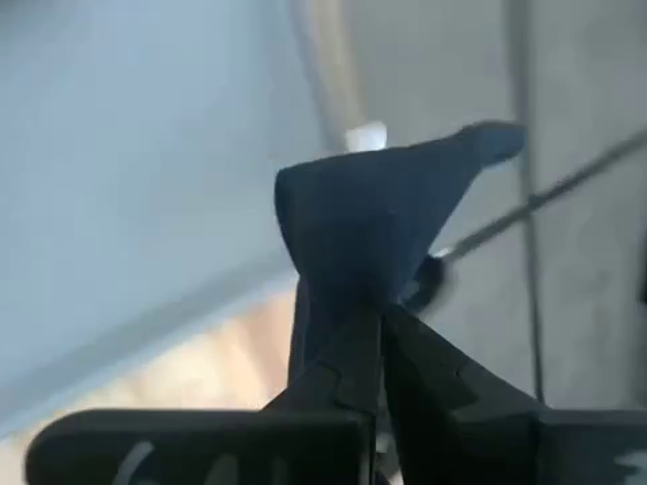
> Given the point at (x=285, y=66) and the point at (x=2, y=303), return the one closer to the camera.
the point at (x=2, y=303)
> Camera distance of the point at (x=39, y=423)?
approx. 9.6 inches
> How far does the point at (x=39, y=423) sit from the point at (x=352, y=301)?
approx. 8.7 inches
> If I'm looking through this camera, how far away is the point at (x=352, y=301)?
approx. 4.9 inches
> If I'm looking through this camera, how far away is the point at (x=569, y=123)?
approx. 69.7 inches
